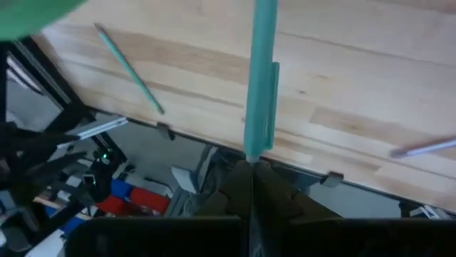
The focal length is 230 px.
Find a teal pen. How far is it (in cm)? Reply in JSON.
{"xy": [116, 52], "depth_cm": 34.2}
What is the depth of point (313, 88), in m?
0.286
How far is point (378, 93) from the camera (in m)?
0.261
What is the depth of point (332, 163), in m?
0.409
